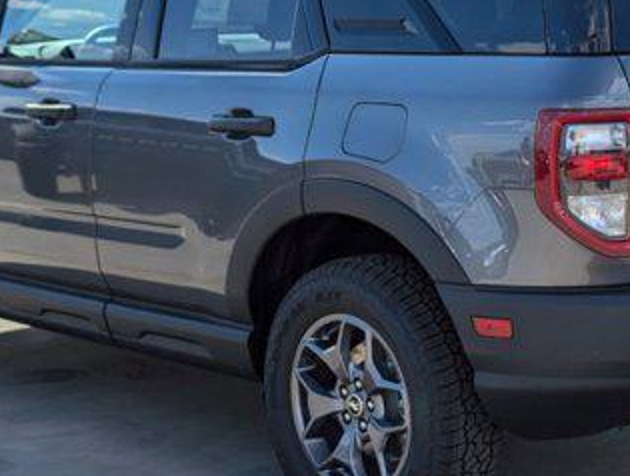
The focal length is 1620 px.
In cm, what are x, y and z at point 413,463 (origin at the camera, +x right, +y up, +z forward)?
(25, -58, 419)

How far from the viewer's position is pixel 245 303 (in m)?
4.71

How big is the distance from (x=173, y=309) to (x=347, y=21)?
1.15m

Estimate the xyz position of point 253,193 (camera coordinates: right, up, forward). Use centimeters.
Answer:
(-17, 13, 455)

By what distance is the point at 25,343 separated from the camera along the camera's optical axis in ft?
22.8

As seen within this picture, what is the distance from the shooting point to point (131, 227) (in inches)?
198

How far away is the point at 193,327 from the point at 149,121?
0.64 meters

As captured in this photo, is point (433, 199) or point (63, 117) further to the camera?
point (63, 117)

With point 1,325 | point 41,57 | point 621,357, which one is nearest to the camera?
point 621,357

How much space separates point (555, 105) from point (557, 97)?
0.02 m

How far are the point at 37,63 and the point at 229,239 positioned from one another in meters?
1.22

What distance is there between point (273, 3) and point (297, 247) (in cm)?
71

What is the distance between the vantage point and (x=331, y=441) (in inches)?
180

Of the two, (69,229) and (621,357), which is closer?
(621,357)

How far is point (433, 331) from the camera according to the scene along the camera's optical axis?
4.12m

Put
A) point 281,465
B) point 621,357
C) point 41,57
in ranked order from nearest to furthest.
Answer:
point 621,357 → point 281,465 → point 41,57

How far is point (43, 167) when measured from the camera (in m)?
5.36

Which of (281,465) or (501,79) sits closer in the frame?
(501,79)

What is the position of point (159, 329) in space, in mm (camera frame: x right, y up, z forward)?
(-481, -281, 5041)

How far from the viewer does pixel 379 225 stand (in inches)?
164

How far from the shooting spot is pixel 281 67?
4.56 meters

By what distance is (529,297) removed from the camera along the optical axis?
3868 mm

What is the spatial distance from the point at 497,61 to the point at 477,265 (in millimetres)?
504
